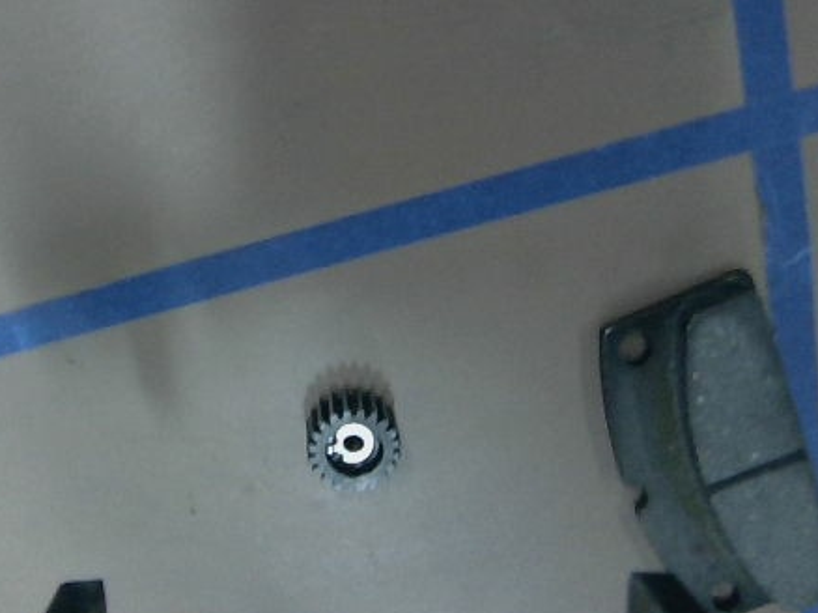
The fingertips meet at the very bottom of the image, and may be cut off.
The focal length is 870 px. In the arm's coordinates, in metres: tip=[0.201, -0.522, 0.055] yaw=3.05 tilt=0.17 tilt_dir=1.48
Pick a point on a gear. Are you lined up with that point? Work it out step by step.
Gear: at (353, 441)
Going straight down, the gripper lands at: (348, 480)
Gap right in the picture: about 0.001 m
Gap up in the picture: about 0.007 m
Picture right, in the arm's axes = (cos(yaw), sin(yaw)) = (cos(3.05), sin(3.05)) = (-0.996, 0.091)
Picture up, in the arm's axes = (-sin(yaw), cos(yaw)) = (-0.091, -0.996)
Move = gap right * picture right + gap up * picture up = 0.001 * (-0.996, 0.091) + 0.007 * (-0.091, -0.996) = (-0.002, -0.007) m
Goal = tip + move = (0.201, -0.522) + (-0.002, -0.007) = (0.199, -0.529) m
Length of the move = sqrt((-0.002)^2 + (-0.007)^2) = 0.007 m
Lined up (within 0.02 m)? 0.007 < 0.02, so yes
